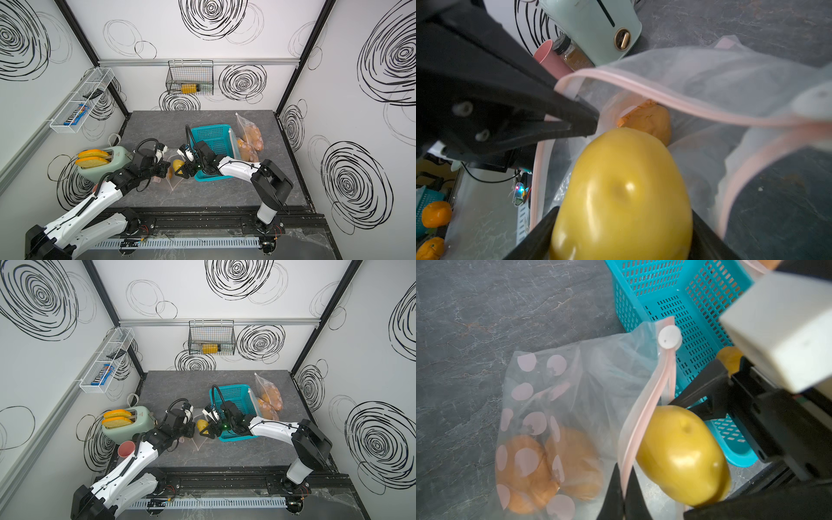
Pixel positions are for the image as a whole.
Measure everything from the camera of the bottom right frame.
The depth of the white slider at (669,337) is 10 cm.
